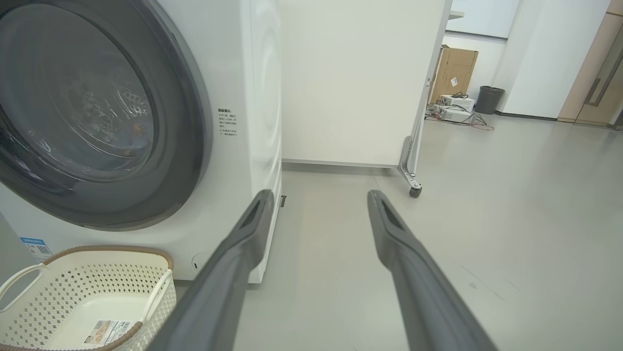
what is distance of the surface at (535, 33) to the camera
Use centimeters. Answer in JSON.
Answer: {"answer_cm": 226.8}
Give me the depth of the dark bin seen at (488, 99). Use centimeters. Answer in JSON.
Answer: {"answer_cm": 259.9}
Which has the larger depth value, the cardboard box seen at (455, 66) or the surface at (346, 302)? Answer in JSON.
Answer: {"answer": "cardboard box seen at (455, 66)"}
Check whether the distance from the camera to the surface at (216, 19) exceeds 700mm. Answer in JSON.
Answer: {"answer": false}
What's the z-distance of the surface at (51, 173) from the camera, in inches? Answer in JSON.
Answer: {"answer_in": 16.6}
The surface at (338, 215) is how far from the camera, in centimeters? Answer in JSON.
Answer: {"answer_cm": 91.0}
